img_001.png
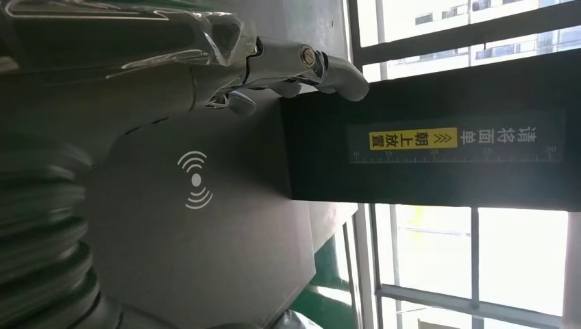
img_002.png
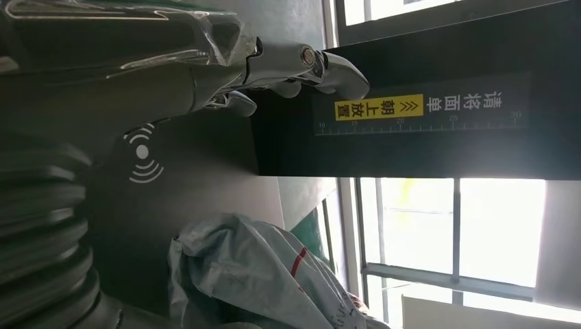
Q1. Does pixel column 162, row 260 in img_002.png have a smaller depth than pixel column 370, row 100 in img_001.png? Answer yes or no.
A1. yes

